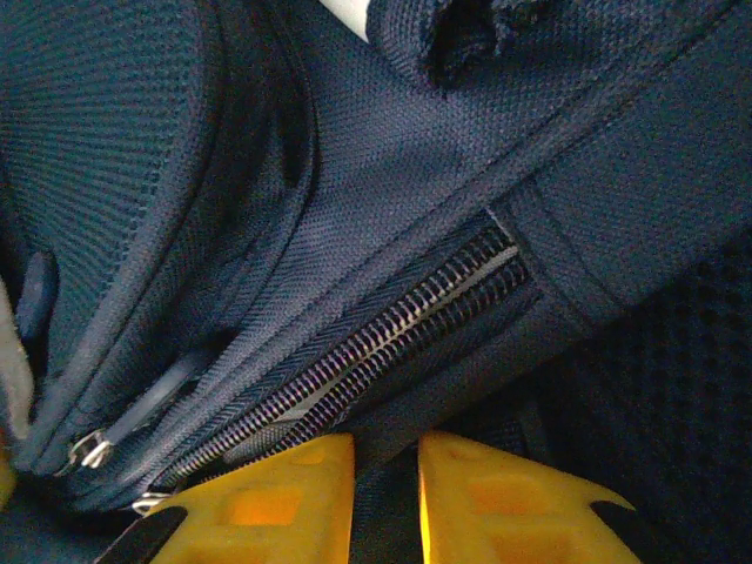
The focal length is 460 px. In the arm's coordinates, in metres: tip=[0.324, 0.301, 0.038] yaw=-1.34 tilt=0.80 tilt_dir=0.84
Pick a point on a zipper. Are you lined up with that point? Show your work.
Zipper: pixel (487, 269)
Where the gripper would land, going straight down: (385, 456)
Offset right in the picture ≈ 0.028 m
Offset up in the picture ≈ 0.033 m
Picture right, in the arm's axes = (cos(yaw), sin(yaw)) = (cos(-1.34), sin(-1.34)) = (0.229, -0.973)
Picture up, in the arm's axes = (-sin(yaw), cos(yaw)) = (0.973, 0.229)
Move = offset right × picture right + offset up × picture up = 0.028 × (0.229, -0.973) + 0.033 × (0.973, 0.229) = (0.039, -0.020) m
Goal = tip + move = (0.324, 0.301) + (0.039, -0.020) = (0.363, 0.281) m
Length of the move = √(0.039² + (-0.020)²) = 0.044 m
Lined up (within 0.02 m)? 0.044 ≥ 0.02, so no
